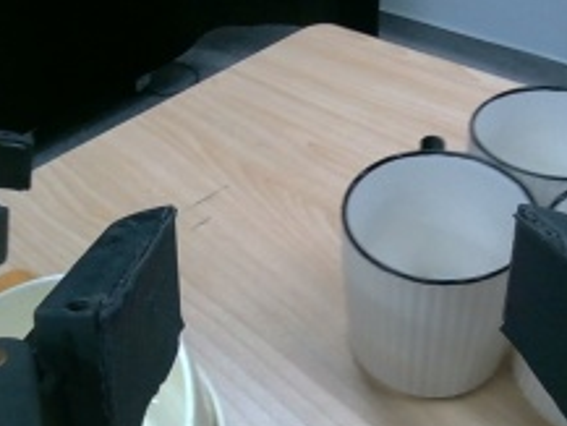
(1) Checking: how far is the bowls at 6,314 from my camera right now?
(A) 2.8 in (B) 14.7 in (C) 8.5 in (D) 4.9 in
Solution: C
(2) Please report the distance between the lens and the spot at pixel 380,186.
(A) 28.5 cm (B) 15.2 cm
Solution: A
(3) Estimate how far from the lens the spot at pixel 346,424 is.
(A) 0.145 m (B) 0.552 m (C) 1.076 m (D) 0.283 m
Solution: D
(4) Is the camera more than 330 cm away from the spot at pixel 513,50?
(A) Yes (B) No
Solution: B
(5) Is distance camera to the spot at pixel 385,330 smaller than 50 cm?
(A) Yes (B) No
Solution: A
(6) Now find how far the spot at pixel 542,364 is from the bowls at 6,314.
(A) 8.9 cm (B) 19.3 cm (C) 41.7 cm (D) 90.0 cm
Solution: B
